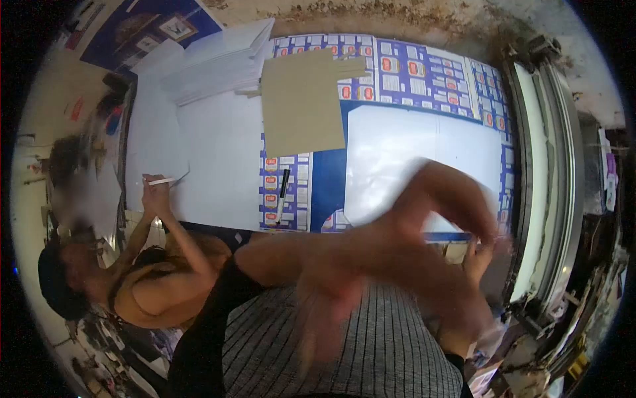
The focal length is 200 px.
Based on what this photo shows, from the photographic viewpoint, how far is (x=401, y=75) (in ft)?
1.495

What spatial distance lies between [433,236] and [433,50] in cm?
57.7

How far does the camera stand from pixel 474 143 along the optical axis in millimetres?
442

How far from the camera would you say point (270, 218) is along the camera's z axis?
538 millimetres

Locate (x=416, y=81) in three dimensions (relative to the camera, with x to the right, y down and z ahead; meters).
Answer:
(0.259, -0.330, 0.452)

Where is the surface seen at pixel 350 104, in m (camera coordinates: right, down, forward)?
(0.070, -0.248, 0.482)

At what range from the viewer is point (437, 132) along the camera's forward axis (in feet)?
1.489

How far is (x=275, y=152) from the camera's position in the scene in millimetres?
520

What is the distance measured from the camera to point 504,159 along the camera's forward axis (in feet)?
1.434

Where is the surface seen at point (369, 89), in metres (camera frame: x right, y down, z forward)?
(0.123, -0.293, 0.472)

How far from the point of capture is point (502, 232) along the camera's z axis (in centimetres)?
46.0

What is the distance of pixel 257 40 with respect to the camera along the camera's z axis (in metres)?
0.363

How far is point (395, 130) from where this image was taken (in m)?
0.470
